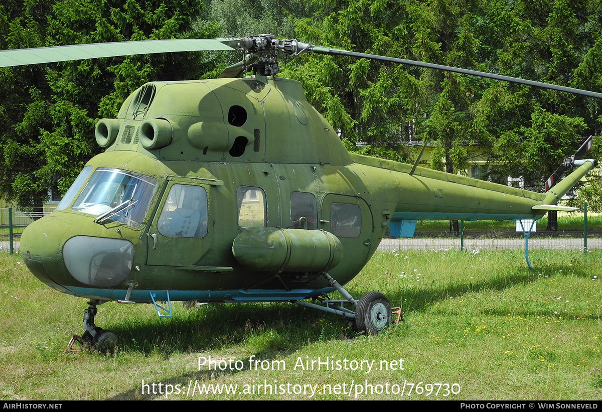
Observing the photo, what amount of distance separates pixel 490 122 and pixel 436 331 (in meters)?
17.7

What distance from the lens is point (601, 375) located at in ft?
21.7

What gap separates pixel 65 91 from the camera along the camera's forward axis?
20516mm

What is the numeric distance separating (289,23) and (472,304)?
2857 centimetres

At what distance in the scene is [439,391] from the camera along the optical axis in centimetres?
639

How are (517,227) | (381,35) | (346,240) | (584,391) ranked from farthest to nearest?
(381,35), (517,227), (346,240), (584,391)

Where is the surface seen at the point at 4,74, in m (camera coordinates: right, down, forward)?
(-11.91, -5.30, 22.06)

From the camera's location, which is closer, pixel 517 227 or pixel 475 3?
pixel 517 227

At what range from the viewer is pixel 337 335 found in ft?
28.7

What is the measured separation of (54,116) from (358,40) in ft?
41.8

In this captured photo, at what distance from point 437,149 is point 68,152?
14255 millimetres

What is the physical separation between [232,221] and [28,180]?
16.3 m

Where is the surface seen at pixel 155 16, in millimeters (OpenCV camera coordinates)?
(-5357, -6976, 20266)

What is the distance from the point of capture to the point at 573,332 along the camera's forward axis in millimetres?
8719

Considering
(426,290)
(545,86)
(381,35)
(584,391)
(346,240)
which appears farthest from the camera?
(381,35)

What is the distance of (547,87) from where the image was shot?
7.75m

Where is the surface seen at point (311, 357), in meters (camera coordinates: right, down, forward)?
(0.14, 2.10, 7.66)

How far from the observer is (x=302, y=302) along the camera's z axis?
9227mm

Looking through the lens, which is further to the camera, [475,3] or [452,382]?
[475,3]

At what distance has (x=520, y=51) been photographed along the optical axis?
77.0 feet

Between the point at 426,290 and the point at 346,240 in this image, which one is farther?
the point at 426,290

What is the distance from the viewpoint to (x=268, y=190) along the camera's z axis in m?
8.43

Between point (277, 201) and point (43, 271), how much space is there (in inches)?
133
